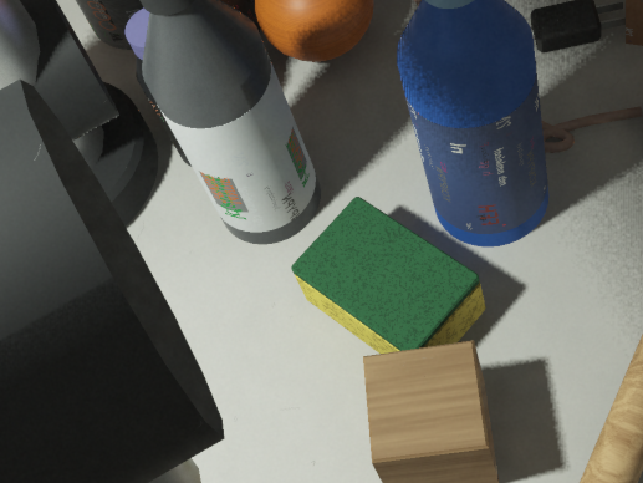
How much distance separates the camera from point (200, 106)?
1.909 feet

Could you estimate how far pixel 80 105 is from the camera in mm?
648

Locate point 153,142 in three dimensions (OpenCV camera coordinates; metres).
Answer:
(-0.107, -0.063, 0.744)

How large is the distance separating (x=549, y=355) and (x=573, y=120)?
0.486 feet

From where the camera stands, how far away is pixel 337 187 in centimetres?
71.0

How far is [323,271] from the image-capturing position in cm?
63.8

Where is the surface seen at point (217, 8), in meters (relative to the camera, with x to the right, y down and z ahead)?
(-0.051, -0.114, 0.569)

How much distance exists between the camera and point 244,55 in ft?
1.90

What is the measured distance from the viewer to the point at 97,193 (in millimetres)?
275

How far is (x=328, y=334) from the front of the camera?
66.3 centimetres

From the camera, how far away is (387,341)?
0.61 meters
